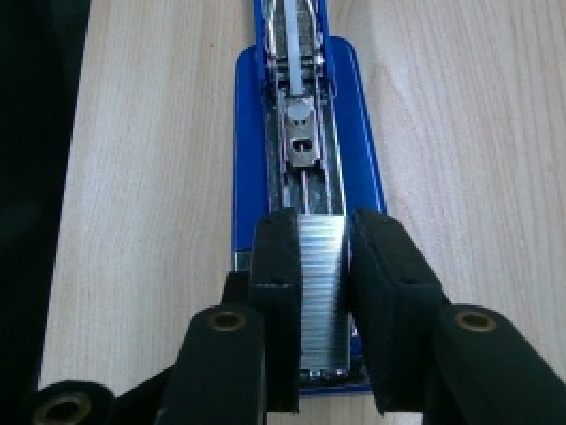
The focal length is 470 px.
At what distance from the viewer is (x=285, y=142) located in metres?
0.154

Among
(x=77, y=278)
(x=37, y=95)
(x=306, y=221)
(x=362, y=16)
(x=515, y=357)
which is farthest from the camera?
(x=37, y=95)

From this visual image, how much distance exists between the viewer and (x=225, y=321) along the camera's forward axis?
2.84 inches

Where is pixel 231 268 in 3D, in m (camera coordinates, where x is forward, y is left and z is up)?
(0.163, 0.018, -0.020)

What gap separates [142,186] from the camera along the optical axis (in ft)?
0.611

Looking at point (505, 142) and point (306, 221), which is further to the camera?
point (505, 142)

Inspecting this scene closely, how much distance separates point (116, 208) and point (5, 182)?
0.059 m

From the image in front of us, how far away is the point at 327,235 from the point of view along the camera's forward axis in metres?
0.101

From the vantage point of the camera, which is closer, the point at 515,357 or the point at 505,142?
the point at 515,357

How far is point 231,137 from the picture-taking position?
189mm

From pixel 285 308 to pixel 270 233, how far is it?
0.068ft

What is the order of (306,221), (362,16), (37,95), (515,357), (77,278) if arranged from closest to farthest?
(515,357) → (306,221) → (77,278) → (362,16) → (37,95)

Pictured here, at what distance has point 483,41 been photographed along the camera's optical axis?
0.191 metres

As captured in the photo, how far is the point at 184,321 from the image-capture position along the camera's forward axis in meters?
0.170

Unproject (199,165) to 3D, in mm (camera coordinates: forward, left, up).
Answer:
(187, 33, 19)

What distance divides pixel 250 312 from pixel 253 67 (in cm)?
13.2

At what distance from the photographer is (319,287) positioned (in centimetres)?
9.8

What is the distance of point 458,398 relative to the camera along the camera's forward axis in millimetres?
60

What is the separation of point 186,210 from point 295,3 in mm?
86

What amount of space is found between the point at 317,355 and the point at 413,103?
12.5cm

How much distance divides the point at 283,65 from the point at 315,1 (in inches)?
1.06

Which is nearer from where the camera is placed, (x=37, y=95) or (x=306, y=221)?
(x=306, y=221)

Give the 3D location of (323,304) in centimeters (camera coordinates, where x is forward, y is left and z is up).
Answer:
(9.8, -0.9, -1.9)
